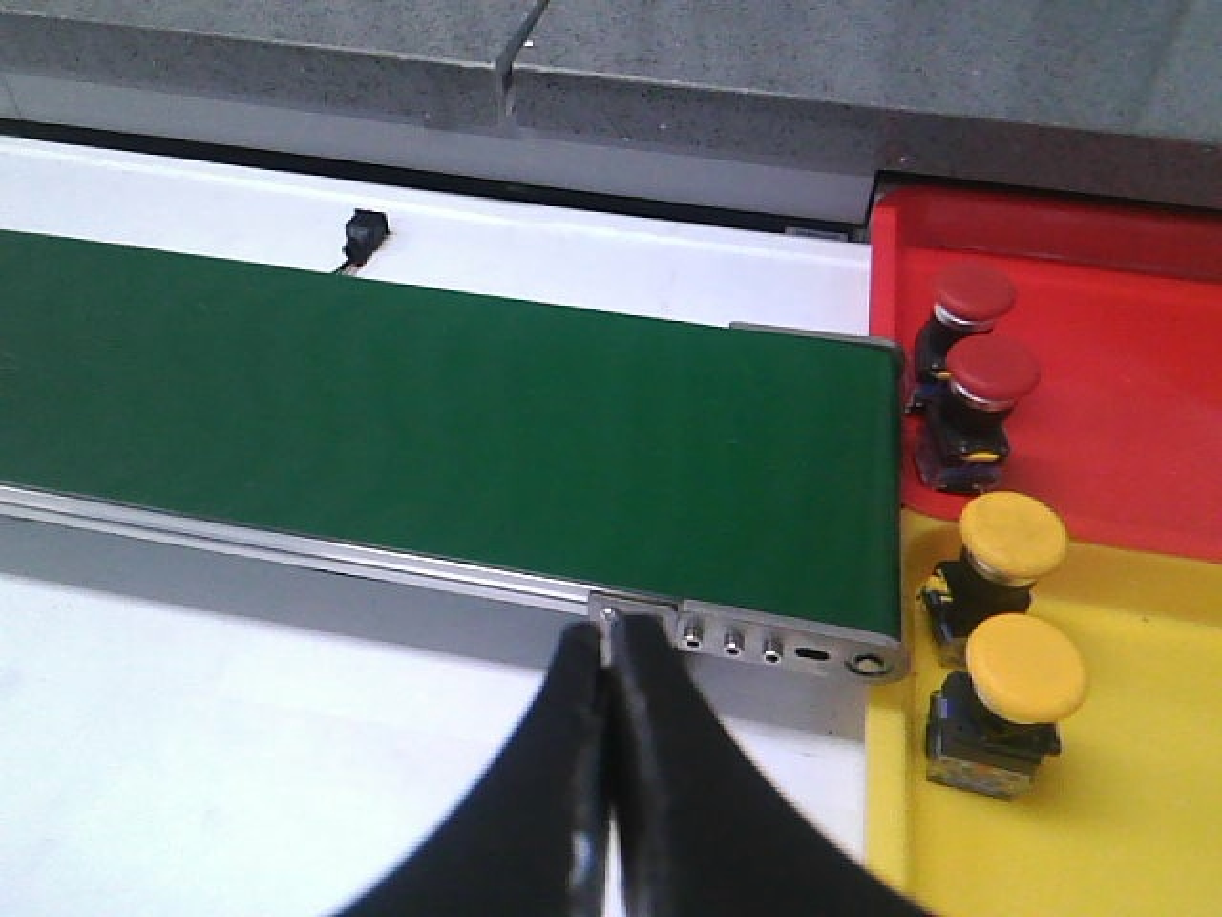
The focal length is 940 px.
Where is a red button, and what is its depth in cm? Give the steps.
Location: (990, 367)
Opposite edges: (948, 368), (1037, 368)
Size in the image = 1037 - 948 = 89 px
True size ~ 3.7 cm
Distance = focal length * true size / size in the image = 940 * 3.7 / 89 = 39.1 cm
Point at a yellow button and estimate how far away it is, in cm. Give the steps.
Location: (1024, 667)
Opposite edges: (969, 668), (1085, 668)
Size in the image = 1085 - 969 = 116 px
True size ~ 3.7 cm
Distance = focal length * true size / size in the image = 940 * 3.7 / 116 = 30.0 cm
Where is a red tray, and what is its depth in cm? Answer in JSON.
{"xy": [1117, 314], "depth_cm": 53.9}
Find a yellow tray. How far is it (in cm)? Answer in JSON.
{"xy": [1114, 831], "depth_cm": 34.8}
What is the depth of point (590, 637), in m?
0.108
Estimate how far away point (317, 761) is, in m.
0.368
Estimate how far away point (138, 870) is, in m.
0.341
